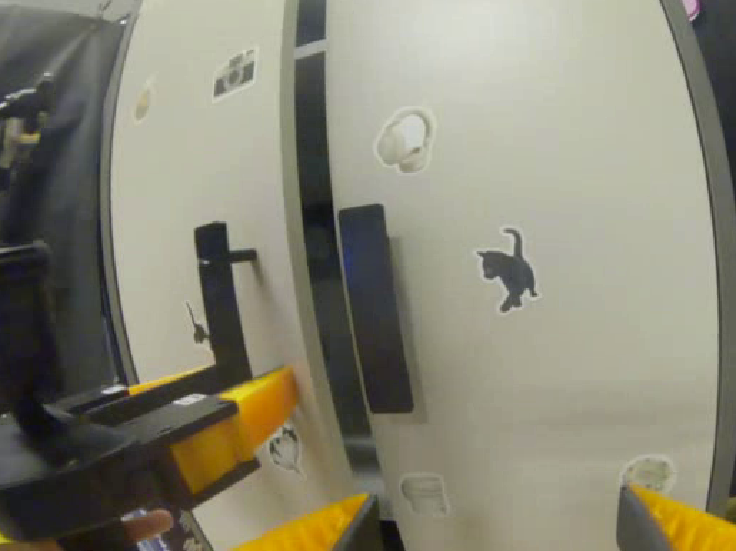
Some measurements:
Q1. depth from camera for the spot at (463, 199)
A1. The depth is 10.9 inches.

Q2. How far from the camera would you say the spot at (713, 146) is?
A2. The camera is 8.6 inches from the spot at (713, 146).

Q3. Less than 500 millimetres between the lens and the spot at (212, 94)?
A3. Yep

